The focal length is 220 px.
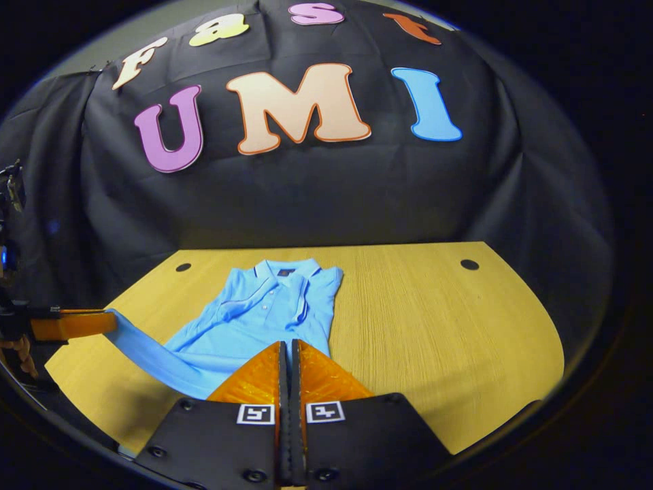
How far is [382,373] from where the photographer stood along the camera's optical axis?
0.248 m

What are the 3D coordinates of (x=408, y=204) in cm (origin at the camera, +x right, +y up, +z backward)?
(23.8, 13.0, -58.5)

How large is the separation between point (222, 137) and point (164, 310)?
536 mm

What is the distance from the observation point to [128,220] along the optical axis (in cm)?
55.2

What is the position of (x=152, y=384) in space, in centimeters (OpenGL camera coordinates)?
(-25.9, -25.4, -18.7)

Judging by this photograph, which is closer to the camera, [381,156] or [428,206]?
[381,156]

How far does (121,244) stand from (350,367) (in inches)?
37.20

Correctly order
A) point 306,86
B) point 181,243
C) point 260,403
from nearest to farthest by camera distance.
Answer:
point 260,403
point 306,86
point 181,243

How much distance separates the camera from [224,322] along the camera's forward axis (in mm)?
349

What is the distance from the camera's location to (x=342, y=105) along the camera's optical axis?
462 millimetres

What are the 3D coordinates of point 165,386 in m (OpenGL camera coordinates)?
(-0.231, -0.248, -0.192)

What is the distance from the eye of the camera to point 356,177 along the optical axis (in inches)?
21.79

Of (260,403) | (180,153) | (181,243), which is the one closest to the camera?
(260,403)

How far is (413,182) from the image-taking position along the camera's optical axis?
1.815ft

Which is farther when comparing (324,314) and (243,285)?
(243,285)

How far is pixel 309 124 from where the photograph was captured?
48.2cm

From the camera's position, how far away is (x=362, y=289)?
44.5 centimetres

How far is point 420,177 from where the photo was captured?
0.546 metres

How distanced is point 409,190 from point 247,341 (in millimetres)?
566

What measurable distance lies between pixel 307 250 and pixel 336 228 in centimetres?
11.2

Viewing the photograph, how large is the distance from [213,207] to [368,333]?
0.576 metres

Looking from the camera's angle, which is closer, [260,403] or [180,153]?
[260,403]

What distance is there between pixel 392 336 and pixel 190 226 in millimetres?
691
